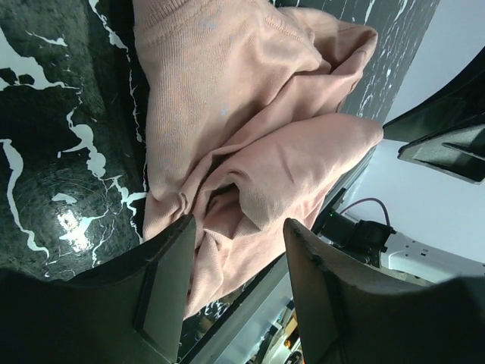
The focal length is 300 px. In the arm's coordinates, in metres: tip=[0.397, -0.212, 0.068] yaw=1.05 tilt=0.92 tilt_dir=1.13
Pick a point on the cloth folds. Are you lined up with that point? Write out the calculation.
Cloth folds: pixel (250, 152)
Spot straight below the gripper: (200, 198)
Error right in the picture ≈ 0.030 m
Error up in the picture ≈ 0.017 m
Picture right, in the arm's axes = (cos(yaw), sin(yaw)) = (cos(1.05), sin(1.05)) = (0.498, 0.867)
Picture up, in the arm's axes = (-sin(yaw), cos(yaw)) = (-0.867, 0.498)
Move = error right × picture right + error up × picture up = 0.030 × (0.498, 0.867) + 0.017 × (-0.867, 0.498) = (0.000, 0.034) m
Target = tip + move = (0.397, -0.212) + (0.000, 0.034) = (0.397, -0.178) m
Length of the move = √(0.000² + 0.034²) = 0.034 m
Lined up (within 0.02 m)? 0.034 ≥ 0.02, so no
